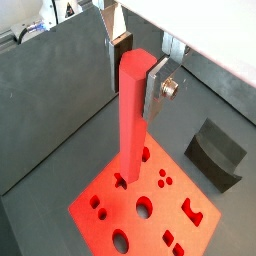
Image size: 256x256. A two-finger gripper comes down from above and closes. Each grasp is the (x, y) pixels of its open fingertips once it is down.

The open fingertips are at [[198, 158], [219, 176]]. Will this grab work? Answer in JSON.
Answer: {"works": false, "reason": "too_narrow"}

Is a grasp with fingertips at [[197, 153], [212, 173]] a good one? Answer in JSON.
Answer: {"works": false, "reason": "too_narrow"}

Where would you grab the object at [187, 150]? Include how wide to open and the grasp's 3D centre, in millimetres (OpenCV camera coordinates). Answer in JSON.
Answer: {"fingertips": [[211, 182], [220, 163]], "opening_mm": 51, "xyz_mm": [224, 80, 383]}

